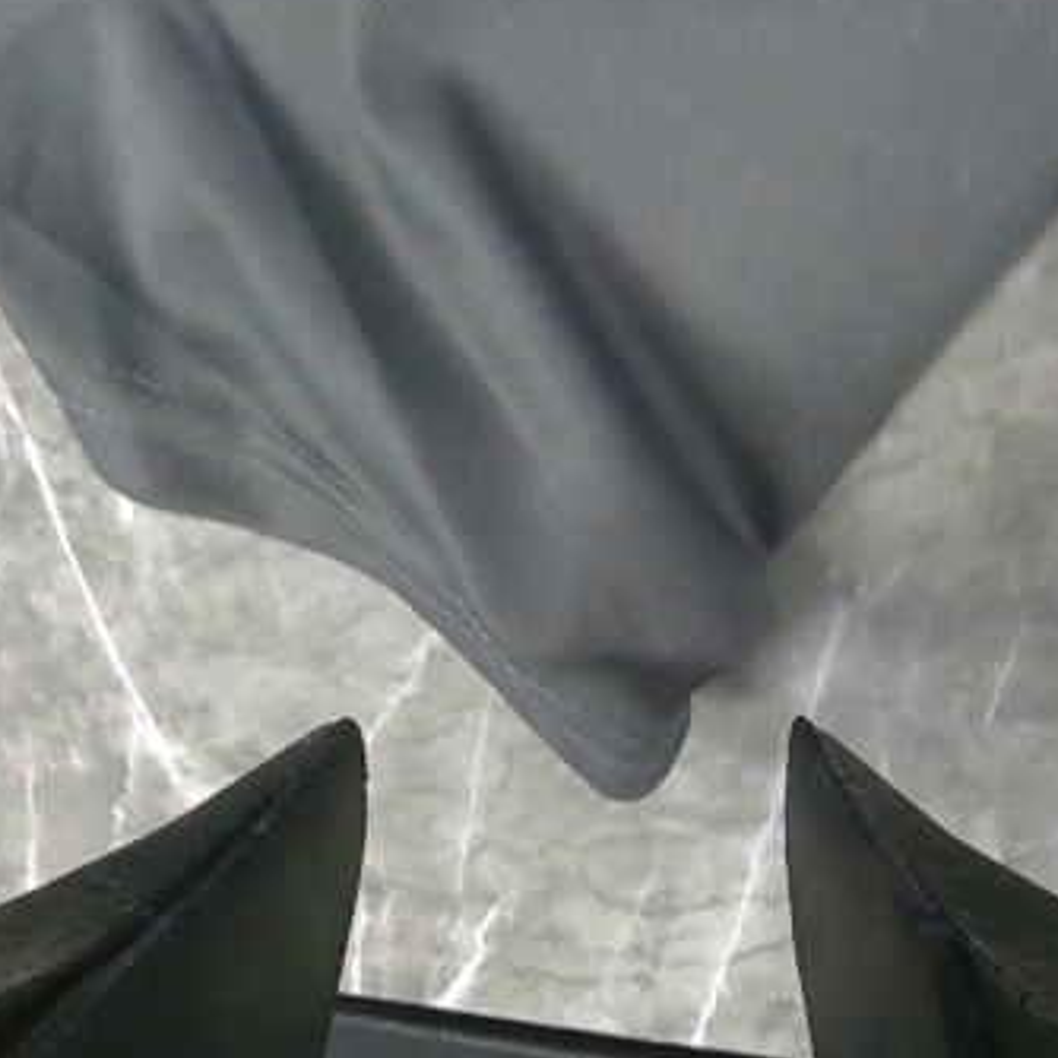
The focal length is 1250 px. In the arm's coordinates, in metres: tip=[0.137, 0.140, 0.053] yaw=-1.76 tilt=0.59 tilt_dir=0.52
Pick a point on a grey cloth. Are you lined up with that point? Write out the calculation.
Grey cloth: at (479, 223)
Going straight down, the gripper lands at: (658, 663)
Offset right in the image ≈ -0.035 m
Offset up in the image ≈ 0.054 m
Image right, in the arm's axes = (cos(yaw), sin(yaw)) = (cos(-1.76), sin(-1.76)) = (-0.188, -0.982)
Image up, in the arm's axes = (-sin(yaw), cos(yaw)) = (0.982, -0.188)
Move = offset right · image right + offset up · image up = -0.035 · (-0.188, -0.982) + 0.054 · (0.982, -0.188) = (0.060, 0.024) m
Goal = tip + move = (0.137, 0.140) + (0.060, 0.024) = (0.197, 0.164) m
Length of the move = √(0.060² + 0.024²) = 0.065 m
Lined up (within 0.02 m)? 0.065 ≥ 0.02, so no
